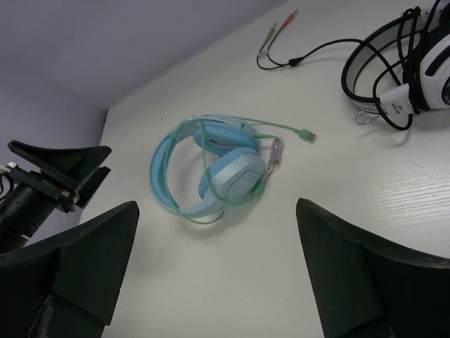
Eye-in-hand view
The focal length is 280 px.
Must the jaws be moved left so they line up with the smaller black-and-white headset @ (424, 91)?
A) Yes B) No
-> B
Tell me how far the end effector's fingertips are from the blue earcup @ (228, 158).
A) 5 inches B) 11 inches C) 24 inches D) 2 inches
-> B
How far is the smaller black-and-white headset @ (424, 91) in front of your fingers, counting only the direction they point?
A) 7 inches B) 4 inches
-> A
